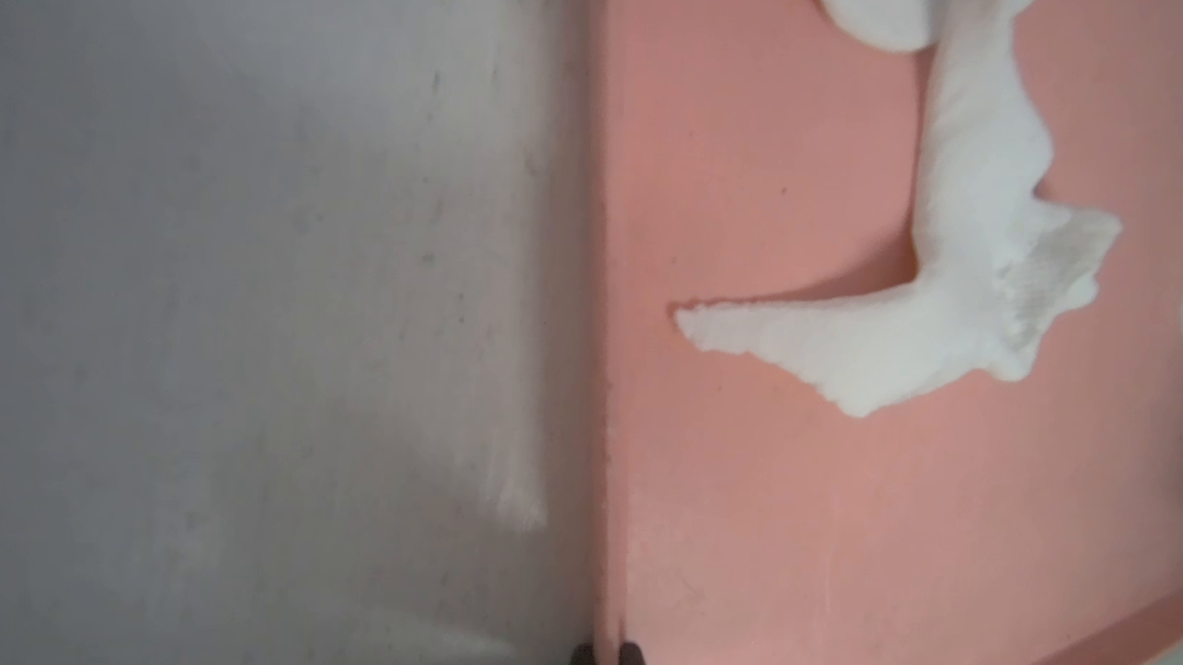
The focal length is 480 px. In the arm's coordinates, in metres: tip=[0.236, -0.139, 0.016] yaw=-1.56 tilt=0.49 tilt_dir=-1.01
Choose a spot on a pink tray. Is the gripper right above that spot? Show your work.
Pink tray: at (824, 556)
Going straight down, the gripper lands at: (567, 639)
Gap right in the image ≈ 0.062 m
Gap up in the image ≈ 0.005 m
Image right, in the arm's axes = (cos(yaw), sin(yaw)) = (cos(-1.56), sin(-1.56)) = (0.011, -1.000)
Image up, in the arm's axes = (-sin(yaw), cos(yaw)) = (1.000, 0.011)
Move = gap right × image right + gap up × image up = 0.062 × (0.011, -1.000) + 0.005 × (1.000, 0.011) = (0.006, -0.062) m
Target = tip + move = (0.236, -0.139) + (0.006, -0.062) = (0.242, -0.201) m
Length of the move = √(0.006² + (-0.062)²) = 0.062 m
Lined up (within 0.02 m)? 0.062 ≥ 0.02, so no
